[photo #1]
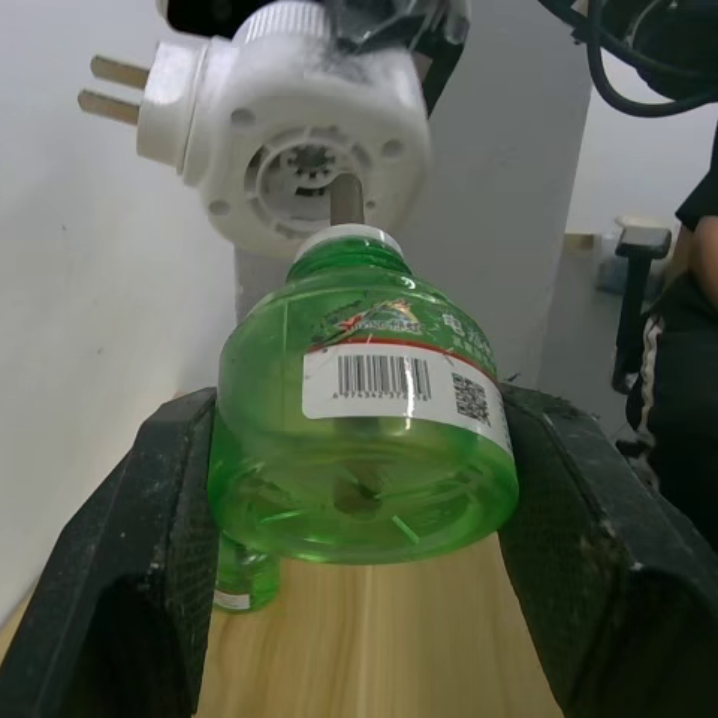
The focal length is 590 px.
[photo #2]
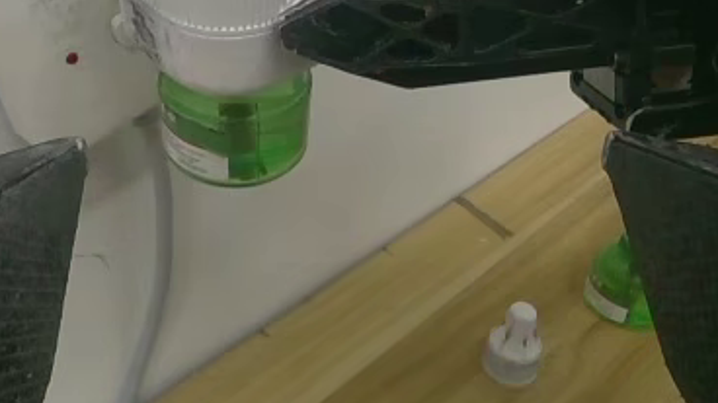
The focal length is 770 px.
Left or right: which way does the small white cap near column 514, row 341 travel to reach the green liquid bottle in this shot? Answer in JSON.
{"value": "left"}
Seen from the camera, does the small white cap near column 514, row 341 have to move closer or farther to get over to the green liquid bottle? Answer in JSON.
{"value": "closer"}
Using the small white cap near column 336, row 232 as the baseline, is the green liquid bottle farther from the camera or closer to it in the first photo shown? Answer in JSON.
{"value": "closer"}
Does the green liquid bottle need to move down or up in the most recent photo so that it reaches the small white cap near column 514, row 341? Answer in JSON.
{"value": "down"}
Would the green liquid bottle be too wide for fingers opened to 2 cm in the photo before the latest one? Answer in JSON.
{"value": true}
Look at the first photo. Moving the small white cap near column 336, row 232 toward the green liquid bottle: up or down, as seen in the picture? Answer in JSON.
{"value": "down"}
